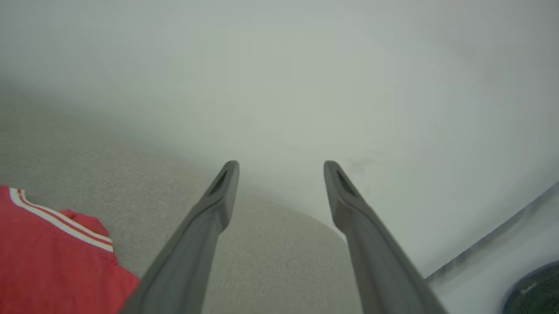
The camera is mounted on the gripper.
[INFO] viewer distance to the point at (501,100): 49 cm
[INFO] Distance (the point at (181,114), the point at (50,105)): 26 cm
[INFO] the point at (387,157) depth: 59 cm
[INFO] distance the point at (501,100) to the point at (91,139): 89 cm
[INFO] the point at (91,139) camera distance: 37 cm
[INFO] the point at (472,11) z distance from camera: 41 cm
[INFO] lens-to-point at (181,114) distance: 57 cm
